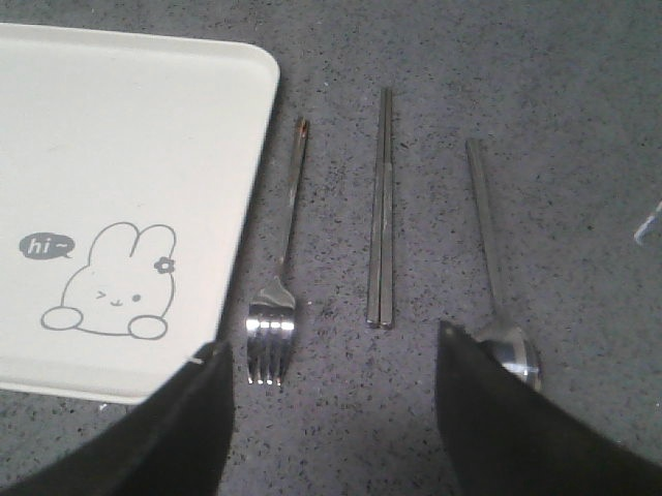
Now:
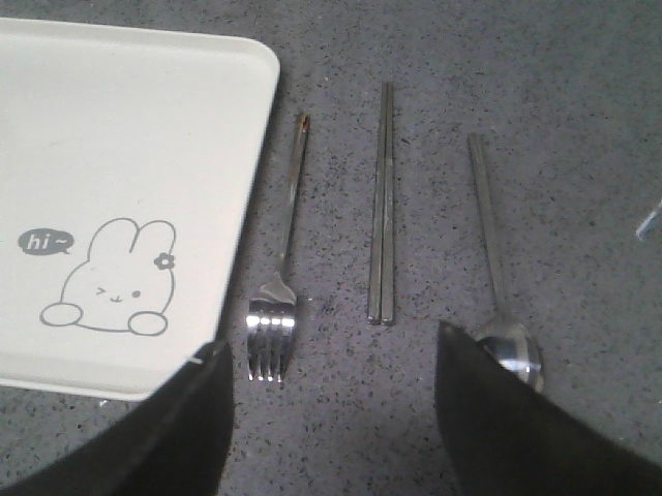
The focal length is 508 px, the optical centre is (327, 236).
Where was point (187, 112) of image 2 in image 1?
[187, 116]
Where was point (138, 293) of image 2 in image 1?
[138, 297]
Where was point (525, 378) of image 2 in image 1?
[524, 380]
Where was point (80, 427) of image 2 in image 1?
[79, 431]
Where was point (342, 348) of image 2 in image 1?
[342, 352]
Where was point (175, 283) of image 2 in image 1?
[175, 287]
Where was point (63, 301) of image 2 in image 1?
[64, 305]
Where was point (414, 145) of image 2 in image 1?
[412, 149]
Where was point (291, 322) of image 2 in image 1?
[290, 326]
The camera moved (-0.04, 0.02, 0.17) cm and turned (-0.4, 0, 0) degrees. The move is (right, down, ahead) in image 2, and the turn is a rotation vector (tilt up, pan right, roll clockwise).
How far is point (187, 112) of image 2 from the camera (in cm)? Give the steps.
Same point in image 1: (187, 116)
Lens distortion: small
Corrected for the turn = (187, 116) rotated by (0.4, 0, 0) degrees = (187, 112)
Disparity in x = 187 − 187 = 0 px, too small to triangulate
Estimated depth ≈ 35.3 cm
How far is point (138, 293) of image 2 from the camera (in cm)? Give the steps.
Same point in image 1: (138, 297)
Lens distortion: small
Corrected for the turn = (138, 297) rotated by (0.4, 0, 0) degrees = (138, 293)
Disparity in x = 138 − 138 = 0 px, too small to triangulate
Estimated depth ≈ 27.9 cm
